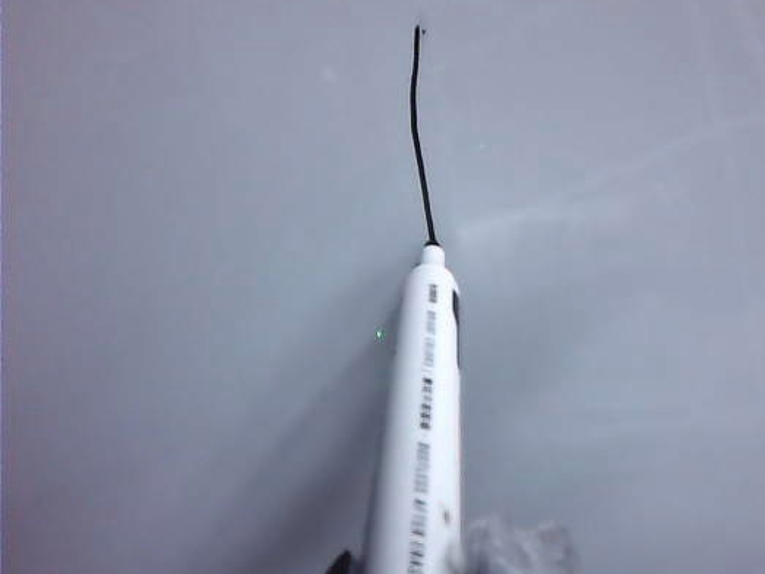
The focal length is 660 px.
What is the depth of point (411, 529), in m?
0.090
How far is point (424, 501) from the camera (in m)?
0.094
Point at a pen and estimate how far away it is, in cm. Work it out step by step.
Position in the image: (420, 426)
Opposite edges: (382, 450), (460, 460)
Size in the image = sqrt((460 - 382)^2 + (460 - 450)^2) = 79 px
True size: about 1.3 cm
Depth = focal length * true size / size in the image = 660 * 1.3 / 79 = 10.9 cm
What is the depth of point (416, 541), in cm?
8.8
